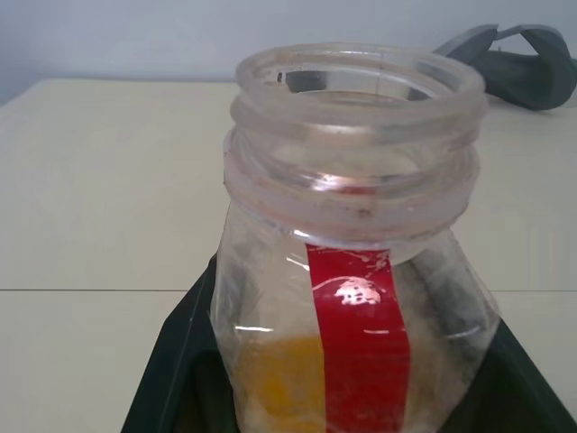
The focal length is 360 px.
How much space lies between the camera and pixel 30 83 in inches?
20.34

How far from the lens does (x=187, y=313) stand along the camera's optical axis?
0.068 m

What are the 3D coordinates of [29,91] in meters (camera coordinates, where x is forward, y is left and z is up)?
(0.483, 0.360, 0.178)

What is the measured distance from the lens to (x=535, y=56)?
414mm

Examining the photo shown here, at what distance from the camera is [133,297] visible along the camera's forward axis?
214 mm

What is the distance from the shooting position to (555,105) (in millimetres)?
423

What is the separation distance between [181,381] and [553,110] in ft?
1.828

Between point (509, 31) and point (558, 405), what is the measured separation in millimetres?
496

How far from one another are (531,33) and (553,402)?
1.570 ft

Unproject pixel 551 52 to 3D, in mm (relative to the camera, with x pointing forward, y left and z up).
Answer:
(396, -297, 190)

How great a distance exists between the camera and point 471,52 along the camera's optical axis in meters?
0.423

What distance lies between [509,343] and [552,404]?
0.012m

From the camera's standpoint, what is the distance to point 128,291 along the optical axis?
21.8cm

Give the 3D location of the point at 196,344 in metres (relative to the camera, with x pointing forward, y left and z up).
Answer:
(0.061, 0.016, -0.022)

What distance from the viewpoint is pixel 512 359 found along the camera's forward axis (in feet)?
0.209

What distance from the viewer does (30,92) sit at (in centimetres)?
48.0
